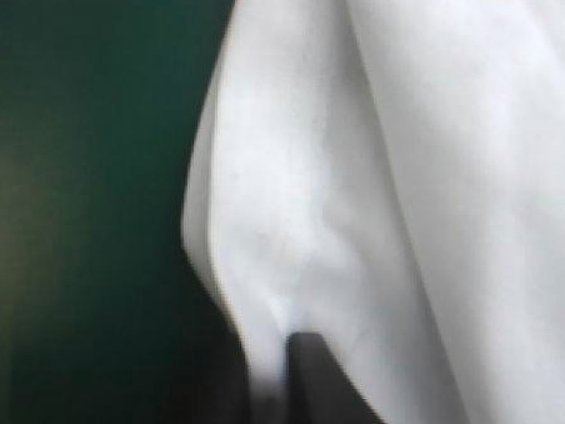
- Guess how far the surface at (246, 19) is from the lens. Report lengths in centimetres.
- Roughly 11.4 cm
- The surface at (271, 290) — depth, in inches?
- Roughly 4.5 in
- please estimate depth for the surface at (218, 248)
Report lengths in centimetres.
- Roughly 11.1 cm
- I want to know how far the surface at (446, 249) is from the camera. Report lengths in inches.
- Roughly 4.6 in
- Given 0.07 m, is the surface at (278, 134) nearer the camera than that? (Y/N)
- N
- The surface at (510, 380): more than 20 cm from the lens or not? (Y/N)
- N
